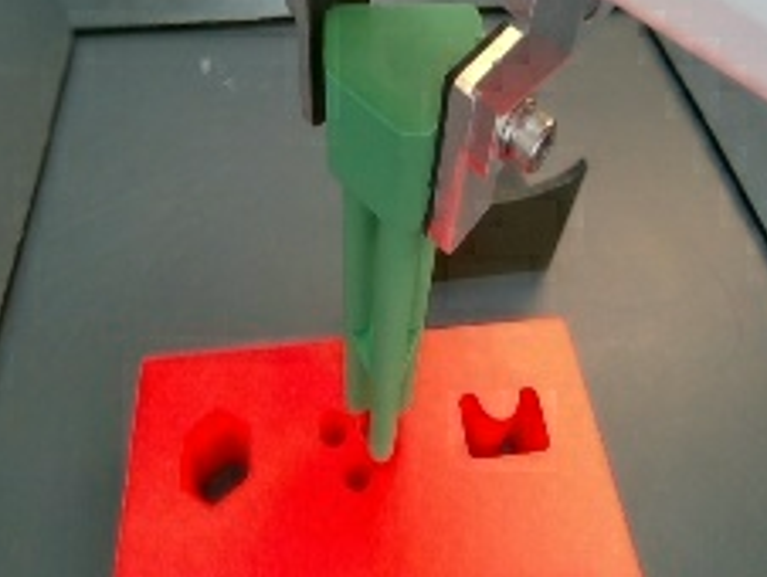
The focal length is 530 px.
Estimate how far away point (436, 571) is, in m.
0.231
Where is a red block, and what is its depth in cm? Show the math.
Location: (259, 524)
Endpoints: (127, 504), (619, 504)
Size in the image = 619 − 127 = 492 px
Real size ≈ 22.8 cm
Distance from the camera = focal length × real size / size in the image = 530 × 22.8 / 492 = 24.6 cm
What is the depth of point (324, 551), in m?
0.233
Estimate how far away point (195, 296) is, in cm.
35.1
